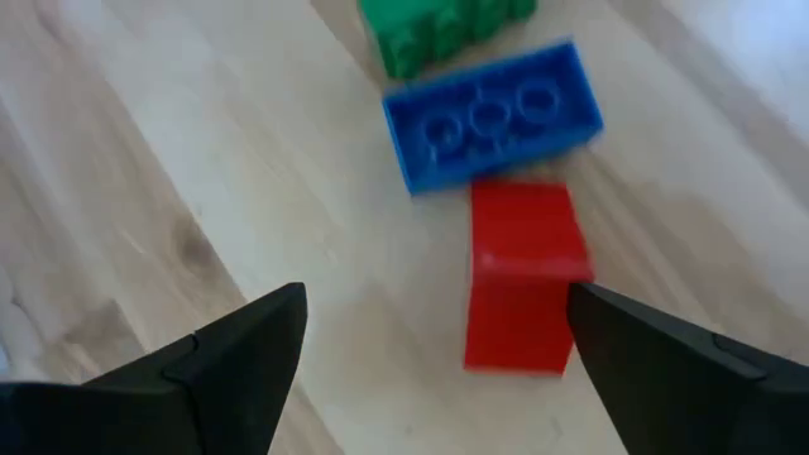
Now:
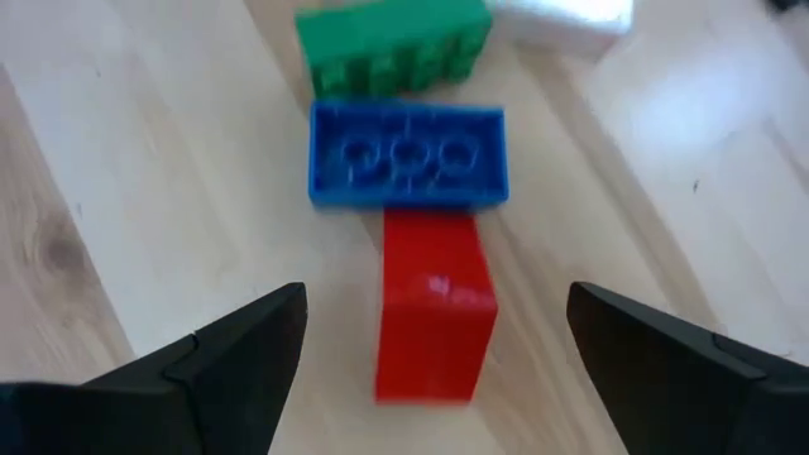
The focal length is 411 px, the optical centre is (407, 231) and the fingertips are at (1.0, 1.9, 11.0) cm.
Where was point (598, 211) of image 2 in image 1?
[706, 126]
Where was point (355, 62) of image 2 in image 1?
[419, 18]
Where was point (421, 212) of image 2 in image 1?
[510, 172]
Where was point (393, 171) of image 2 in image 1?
[476, 138]
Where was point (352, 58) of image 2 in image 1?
[415, 16]
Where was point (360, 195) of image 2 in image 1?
[448, 173]
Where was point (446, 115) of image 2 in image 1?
[515, 66]
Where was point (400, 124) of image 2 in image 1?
[471, 91]
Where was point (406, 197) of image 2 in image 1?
[494, 160]
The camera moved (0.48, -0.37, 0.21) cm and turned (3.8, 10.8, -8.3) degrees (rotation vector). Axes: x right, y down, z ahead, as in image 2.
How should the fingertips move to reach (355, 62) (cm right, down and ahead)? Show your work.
In image 1: (419, 18)
Lens distortion: small
With the camera's turn undone = (419, 18) rotated by (-3.8, -10.8, 8.3) degrees = (370, 49)
Disparity in x = 370 - 355 = 15 px
Pixels from centre = 370 - 407 = -37 px
Depth = (focal length * move right - pixels from centre * move ahead) / disparity = (411 * 0.48 - (-37) * 0.21) / 15 = (197.28 - (-7.77)) / 15 = 205.05 / 15 = 13.7 cm
Right of the camera = (x - centre x) * depth / focal length = (355 - 407) * 13.7 / 411 = -1.7 cm
Down from the camera = (y - centre y) * depth / focal length = (62 - 231) * 13.7 / 411 = -5.6 cm
From the fingertips = (right, down, depth) - fingertips = (-1.7, -5.6, 13.7) - (1.0, 1.9, 11.0) = (-2.7, -7.5, 2.7) cm
Between the fingers? no
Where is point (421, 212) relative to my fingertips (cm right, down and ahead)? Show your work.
In image 1: (510, 172)
Lens distortion: small
With the camera's turn undone = (510, 172) rotated by (-3.8, -10.8, 8.3) degrees = (435, 210)
Disparity in x = 435 - 421 = 14 px
Pixels from centre = 435 - 407 = 28 px
Depth = (focal length * move right - pixels from centre * move ahead) / disparity = (411 * 0.48 - 28 * 0.21) / 14 = (197.28 - 5.88) / 14 = 191.4 / 14 = 13.7 cm
Right of the camera = (x - centre x) * depth / focal length = (421 - 407) * 13.7 / 411 = 0.5 cm
Down from the camera = (y - centre y) * depth / focal length = (212 - 231) * 13.7 / 411 = -0.6 cm
From the fingertips = (right, down, depth) - fingertips = (0.5, -0.6, 13.7) - (1.0, 1.9, 11.0) = (-0.5, -2.5, 2.7) cm
Between the fingers? no
